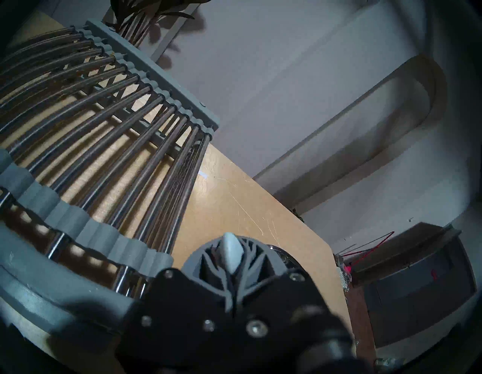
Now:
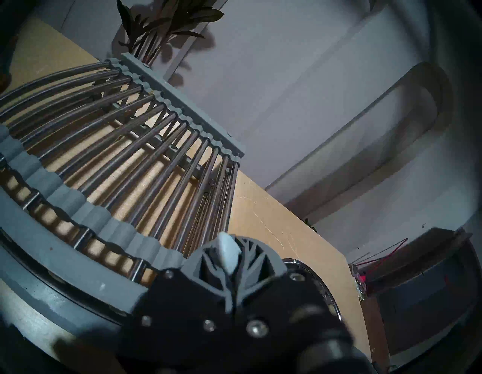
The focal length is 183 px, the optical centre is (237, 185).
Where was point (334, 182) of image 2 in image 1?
[323, 173]
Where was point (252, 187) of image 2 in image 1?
[232, 169]
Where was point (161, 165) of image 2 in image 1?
[124, 138]
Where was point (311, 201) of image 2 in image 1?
[300, 191]
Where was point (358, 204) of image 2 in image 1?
[347, 195]
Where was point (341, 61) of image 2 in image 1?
[335, 49]
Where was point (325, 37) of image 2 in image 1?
[319, 23]
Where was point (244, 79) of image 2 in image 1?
[235, 63]
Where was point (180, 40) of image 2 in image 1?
[169, 21]
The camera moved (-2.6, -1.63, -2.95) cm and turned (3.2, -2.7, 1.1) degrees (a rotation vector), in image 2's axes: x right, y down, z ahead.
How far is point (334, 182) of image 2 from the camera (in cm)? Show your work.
Same point in image 1: (323, 173)
Lens distortion: small
Corrected for the turn = (323, 173) rotated by (-3.2, 2.7, -1.1) degrees = (333, 181)
Shift in x = 333 − 334 = -1 px, too small to triangulate
Depth ≈ 195.7 cm
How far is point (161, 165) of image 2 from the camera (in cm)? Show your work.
Same point in image 1: (124, 138)
Lens distortion: too large to triangulate
Depth ≈ 26.9 cm
